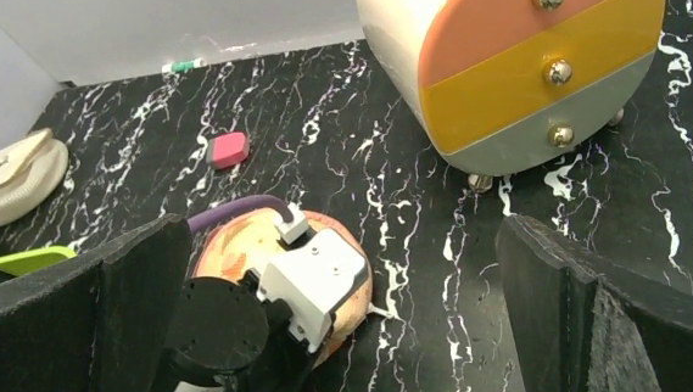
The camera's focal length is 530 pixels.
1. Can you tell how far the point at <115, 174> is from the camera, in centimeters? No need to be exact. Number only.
77
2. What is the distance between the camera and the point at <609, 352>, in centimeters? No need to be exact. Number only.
9
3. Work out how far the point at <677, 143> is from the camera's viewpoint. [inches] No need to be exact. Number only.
19
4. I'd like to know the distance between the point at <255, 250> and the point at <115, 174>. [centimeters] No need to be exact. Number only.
39
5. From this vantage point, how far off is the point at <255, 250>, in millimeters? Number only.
486
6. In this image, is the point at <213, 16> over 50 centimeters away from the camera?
Yes.
